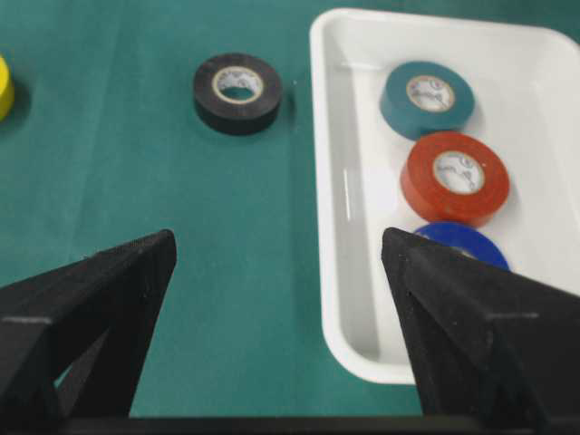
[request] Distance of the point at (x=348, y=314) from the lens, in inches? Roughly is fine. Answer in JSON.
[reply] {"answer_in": 14}
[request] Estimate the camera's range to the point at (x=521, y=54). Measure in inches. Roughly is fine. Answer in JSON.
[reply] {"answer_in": 19}
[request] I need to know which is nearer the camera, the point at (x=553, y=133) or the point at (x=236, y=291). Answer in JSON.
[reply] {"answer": "point at (x=236, y=291)"}
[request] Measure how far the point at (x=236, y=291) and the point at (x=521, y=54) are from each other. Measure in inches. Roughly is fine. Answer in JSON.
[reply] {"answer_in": 12}
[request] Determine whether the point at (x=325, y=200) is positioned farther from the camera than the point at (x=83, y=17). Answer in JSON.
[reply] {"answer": false}
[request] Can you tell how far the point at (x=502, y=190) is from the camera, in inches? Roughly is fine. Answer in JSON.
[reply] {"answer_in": 16}
